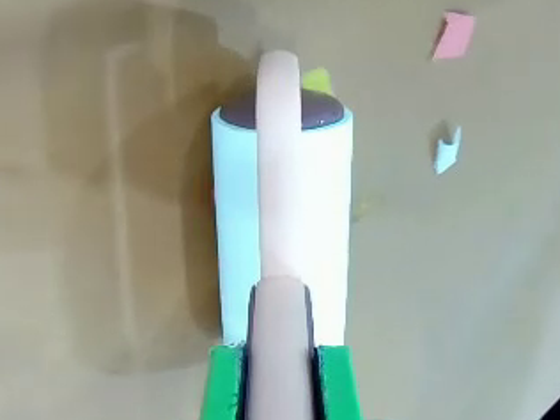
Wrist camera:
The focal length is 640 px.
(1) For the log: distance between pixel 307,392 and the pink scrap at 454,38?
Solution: My estimate is 22 cm.
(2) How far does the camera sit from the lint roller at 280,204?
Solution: Estimated at 15 cm.
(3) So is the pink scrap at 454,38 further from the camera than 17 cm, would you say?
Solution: Yep.
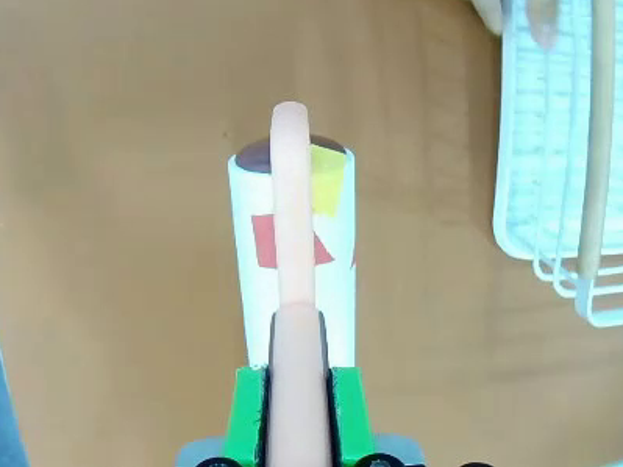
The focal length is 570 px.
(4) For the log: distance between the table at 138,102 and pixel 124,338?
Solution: My estimate is 18 cm.
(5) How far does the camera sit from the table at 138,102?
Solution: Estimated at 38 cm.
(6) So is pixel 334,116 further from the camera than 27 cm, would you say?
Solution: Yep.
